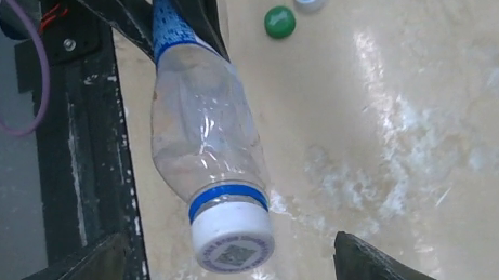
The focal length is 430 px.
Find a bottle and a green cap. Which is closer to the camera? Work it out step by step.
Bottle: at (205, 137), depth ≈ 16.6 cm
Green cap: at (279, 21), depth ≈ 40.5 cm
Compare the depths: 16.6 < 40.5
Closer to the camera: bottle
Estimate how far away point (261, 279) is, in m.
0.386
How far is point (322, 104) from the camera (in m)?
0.395
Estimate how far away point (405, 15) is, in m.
0.384
